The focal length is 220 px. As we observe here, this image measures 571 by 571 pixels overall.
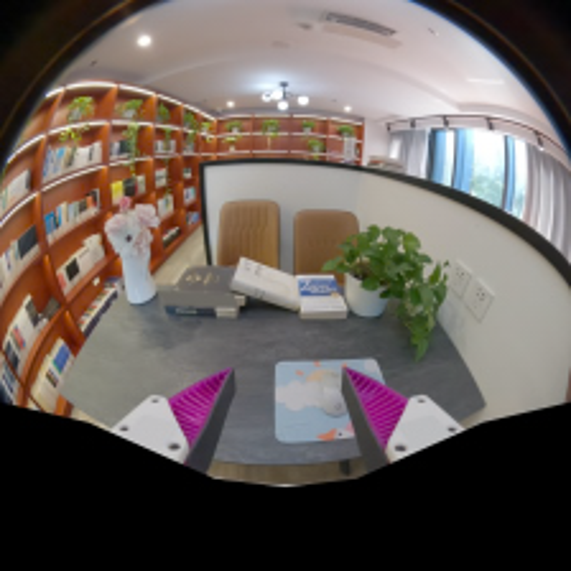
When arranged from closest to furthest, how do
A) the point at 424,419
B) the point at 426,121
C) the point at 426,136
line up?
the point at 424,419, the point at 426,121, the point at 426,136

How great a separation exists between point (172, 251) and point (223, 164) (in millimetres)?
1839

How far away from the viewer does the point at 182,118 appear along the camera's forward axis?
2.239m

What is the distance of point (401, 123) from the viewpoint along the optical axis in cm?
285.7

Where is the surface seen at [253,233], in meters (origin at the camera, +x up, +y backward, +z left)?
(0.346, -1.461, 0.218)

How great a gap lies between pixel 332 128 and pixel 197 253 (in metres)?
3.623

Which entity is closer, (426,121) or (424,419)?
(424,419)

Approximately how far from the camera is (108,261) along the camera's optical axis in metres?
1.460

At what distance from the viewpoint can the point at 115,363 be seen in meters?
0.440

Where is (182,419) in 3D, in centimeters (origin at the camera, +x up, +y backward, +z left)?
(-6.5, -8.5, 5.0)

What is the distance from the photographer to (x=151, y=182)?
6.581ft

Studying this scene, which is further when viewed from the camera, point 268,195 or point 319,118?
point 319,118

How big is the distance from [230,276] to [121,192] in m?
1.917

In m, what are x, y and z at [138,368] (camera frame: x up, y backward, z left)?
(-0.212, -0.444, 0.374)

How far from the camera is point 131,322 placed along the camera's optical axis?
1.908 feet

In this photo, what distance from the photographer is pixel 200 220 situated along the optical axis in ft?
12.535

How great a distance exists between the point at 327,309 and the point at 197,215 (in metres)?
3.798

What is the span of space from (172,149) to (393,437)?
3.465m

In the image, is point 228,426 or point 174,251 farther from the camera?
point 174,251

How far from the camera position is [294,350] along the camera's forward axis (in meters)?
0.543

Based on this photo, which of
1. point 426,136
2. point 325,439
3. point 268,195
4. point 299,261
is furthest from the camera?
point 426,136

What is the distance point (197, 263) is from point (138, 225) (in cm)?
221.9

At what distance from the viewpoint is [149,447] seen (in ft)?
0.179
